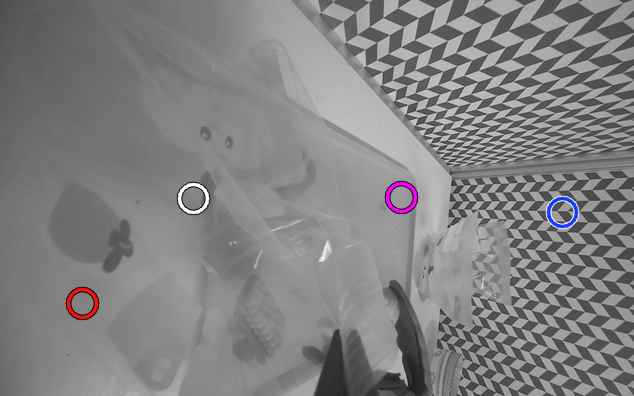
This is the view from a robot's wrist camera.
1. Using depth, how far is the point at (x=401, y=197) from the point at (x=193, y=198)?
roughly 0.381 metres
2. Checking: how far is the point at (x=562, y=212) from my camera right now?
roughly 0.583 metres
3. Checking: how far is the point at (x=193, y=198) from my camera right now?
roughly 0.176 metres
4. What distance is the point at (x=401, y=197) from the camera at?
roughly 0.458 metres
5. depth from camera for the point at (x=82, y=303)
roughly 0.136 metres
